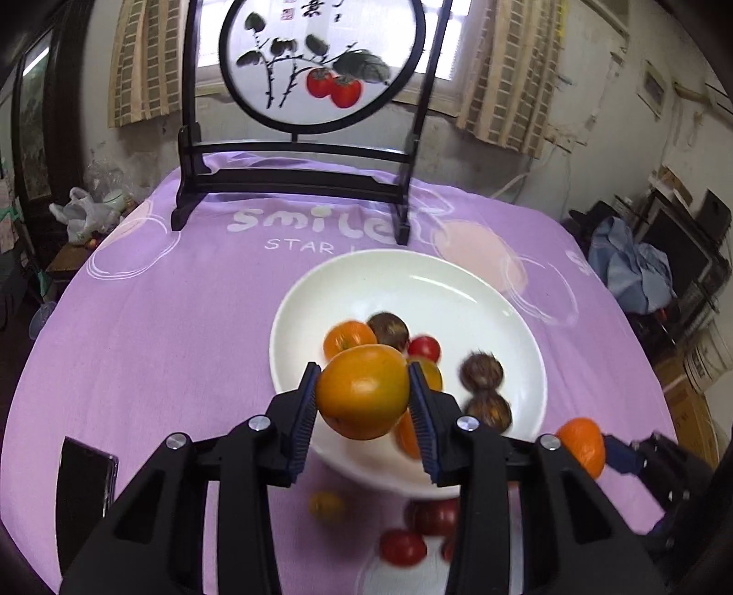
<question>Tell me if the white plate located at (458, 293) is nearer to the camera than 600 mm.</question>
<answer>Yes.</answer>
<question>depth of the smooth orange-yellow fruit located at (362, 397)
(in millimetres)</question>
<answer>96</answer>
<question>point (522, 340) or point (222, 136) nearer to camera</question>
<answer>point (522, 340)</answer>
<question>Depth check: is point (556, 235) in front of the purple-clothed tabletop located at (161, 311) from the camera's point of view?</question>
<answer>No.</answer>
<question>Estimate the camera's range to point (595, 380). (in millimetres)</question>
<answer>262</answer>
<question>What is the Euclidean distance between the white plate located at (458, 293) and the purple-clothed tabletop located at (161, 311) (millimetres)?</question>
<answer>331</answer>
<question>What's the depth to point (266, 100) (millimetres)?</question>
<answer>310</answer>
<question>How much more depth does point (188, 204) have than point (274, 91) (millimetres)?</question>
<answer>63</answer>
